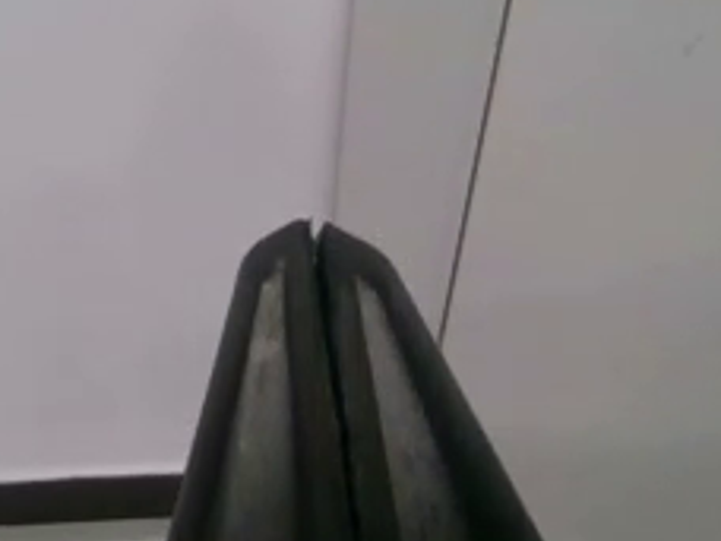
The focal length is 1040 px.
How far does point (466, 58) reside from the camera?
40.8 centimetres

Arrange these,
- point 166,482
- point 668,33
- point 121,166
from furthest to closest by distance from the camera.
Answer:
point 166,482, point 121,166, point 668,33

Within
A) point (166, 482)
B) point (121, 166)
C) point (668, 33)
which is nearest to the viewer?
point (668, 33)

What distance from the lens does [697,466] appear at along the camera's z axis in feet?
2.004

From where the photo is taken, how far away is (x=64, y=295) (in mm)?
748

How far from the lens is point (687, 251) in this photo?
48.7 cm

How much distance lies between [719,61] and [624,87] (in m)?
0.037

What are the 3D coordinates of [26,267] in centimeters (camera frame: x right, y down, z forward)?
(-24.5, -0.3, 72.5)

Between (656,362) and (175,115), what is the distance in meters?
0.333

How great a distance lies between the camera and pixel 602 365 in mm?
531

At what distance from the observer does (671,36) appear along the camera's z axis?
40.7 centimetres

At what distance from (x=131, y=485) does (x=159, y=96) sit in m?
0.395

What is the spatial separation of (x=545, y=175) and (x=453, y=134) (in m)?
0.042

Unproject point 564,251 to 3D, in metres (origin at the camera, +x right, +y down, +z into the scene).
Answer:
(0.087, -0.008, 0.469)

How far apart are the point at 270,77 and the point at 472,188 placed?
0.878 feet

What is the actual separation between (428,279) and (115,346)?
396mm

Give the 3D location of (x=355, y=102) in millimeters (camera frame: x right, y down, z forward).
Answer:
(-6, -102, 637)

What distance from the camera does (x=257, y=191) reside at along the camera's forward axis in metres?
0.719

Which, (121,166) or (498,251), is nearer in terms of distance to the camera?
(498,251)

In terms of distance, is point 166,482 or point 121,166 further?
point 166,482

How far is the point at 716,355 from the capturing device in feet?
1.781

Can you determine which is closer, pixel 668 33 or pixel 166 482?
pixel 668 33

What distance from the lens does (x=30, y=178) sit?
67.7 centimetres
